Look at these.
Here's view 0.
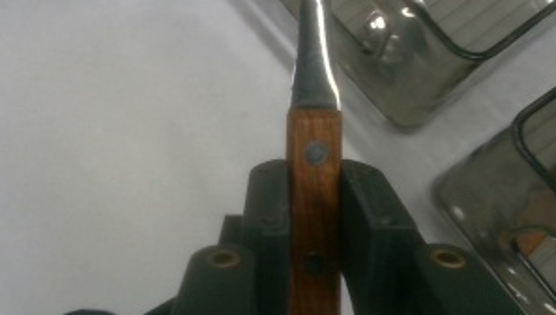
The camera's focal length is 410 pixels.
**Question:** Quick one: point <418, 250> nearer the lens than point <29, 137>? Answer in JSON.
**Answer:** {"value": true}

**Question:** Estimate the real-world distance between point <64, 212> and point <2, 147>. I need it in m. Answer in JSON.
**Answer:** {"value_m": 0.050}

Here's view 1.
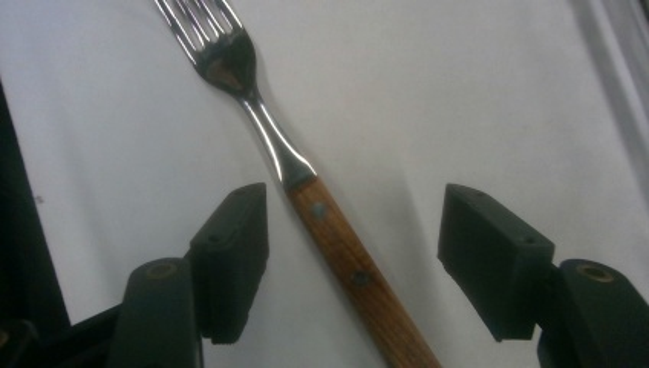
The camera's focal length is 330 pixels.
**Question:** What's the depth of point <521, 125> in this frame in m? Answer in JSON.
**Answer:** {"value_m": 0.127}

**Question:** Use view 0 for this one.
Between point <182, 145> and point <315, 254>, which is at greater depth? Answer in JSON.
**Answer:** {"value": "point <182, 145>"}

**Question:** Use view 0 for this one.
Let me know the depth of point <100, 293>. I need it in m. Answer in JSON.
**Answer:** {"value_m": 0.186}

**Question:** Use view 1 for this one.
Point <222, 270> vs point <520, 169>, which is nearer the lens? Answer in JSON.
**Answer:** {"value": "point <222, 270>"}

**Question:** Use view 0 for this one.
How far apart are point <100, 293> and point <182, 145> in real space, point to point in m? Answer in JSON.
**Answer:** {"value_m": 0.080}

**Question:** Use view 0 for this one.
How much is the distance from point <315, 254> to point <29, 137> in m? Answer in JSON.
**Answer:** {"value_m": 0.184}

